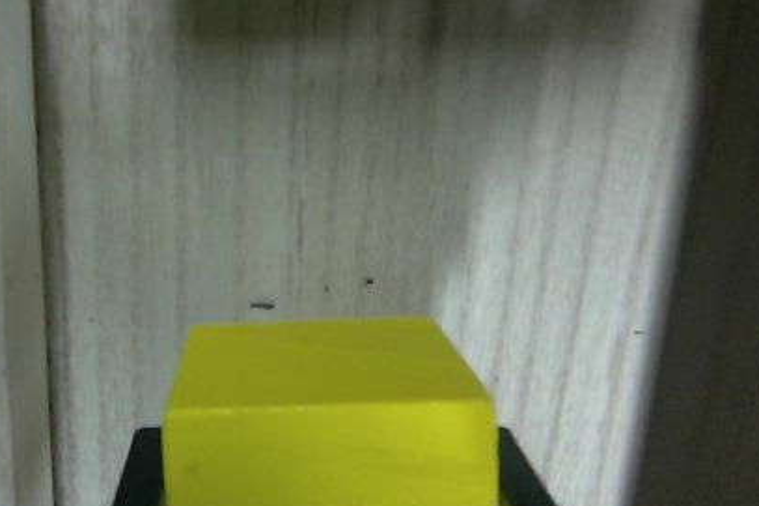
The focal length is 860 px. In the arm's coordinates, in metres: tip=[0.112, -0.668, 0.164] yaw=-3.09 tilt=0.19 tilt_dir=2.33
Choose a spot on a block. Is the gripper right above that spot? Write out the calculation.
Block: at (327, 460)
Spot straight below the gripper: (320, 474)
Gap right in the picture: about -0.004 m
Gap up in the picture: about 0.018 m
Picture right, in the arm's axes = (cos(yaw), sin(yaw)) = (cos(-3.09), sin(-3.09)) = (-0.999, -0.052)
Picture up, in the arm's axes = (-sin(yaw), cos(yaw)) = (0.052, -0.999)
Move = gap right * picture right + gap up * picture up = -0.004 * (-0.999, -0.052) + 0.018 * (0.052, -0.999) = (0.005, -0.018) m
Target = tip + move = (0.112, -0.668) + (0.005, -0.018) = (0.117, -0.686) m
Length of the move = sqrt(0.005^2 + (-0.018)^2) = 0.019 m
Lined up (within 0.02 m)? 0.019 < 0.02, so yes
